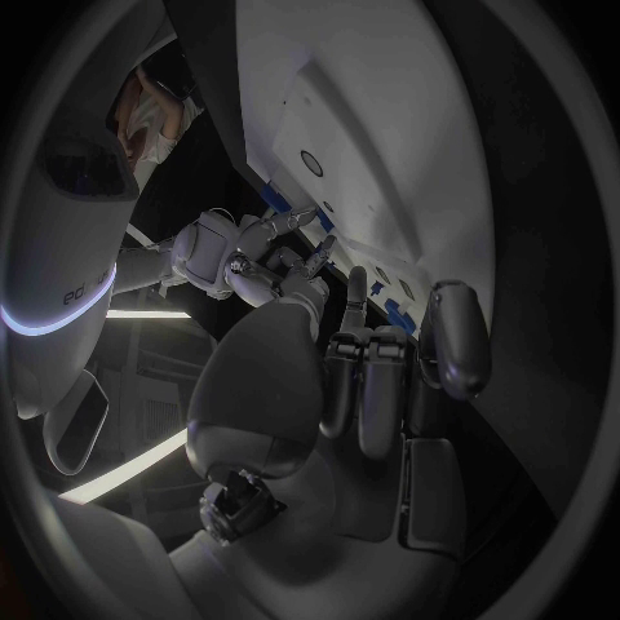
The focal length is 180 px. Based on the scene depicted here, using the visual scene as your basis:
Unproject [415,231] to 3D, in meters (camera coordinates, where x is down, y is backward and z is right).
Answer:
(-0.039, -0.093, 0.063)

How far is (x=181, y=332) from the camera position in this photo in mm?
1997

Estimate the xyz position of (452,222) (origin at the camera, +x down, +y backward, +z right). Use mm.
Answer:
(-32, -61, 64)

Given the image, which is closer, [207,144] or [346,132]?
[346,132]

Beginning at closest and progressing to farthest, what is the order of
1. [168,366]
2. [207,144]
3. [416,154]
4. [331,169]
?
[416,154] < [331,169] < [207,144] < [168,366]

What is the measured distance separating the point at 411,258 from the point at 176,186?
1490mm

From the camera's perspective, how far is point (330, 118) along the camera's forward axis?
0.06 meters

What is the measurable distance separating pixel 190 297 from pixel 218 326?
0.978 ft

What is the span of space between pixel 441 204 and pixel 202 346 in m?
2.70

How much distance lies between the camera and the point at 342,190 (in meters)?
0.11

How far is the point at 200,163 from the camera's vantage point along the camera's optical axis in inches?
35.40

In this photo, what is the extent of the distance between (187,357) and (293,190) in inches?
94.89

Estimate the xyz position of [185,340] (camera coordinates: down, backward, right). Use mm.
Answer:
(331, -1986, -1744)

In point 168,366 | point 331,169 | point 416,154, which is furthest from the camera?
point 168,366

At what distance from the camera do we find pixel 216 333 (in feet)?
4.28

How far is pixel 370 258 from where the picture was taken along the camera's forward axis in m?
0.18

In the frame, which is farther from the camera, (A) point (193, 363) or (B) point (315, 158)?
(A) point (193, 363)

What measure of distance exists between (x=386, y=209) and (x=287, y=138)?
3.28 inches

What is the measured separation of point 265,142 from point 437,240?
185 mm

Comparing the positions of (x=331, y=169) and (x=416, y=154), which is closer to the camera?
(x=416, y=154)

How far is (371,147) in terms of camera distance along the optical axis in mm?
67

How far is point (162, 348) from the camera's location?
164.0 cm

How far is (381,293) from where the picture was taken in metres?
0.28
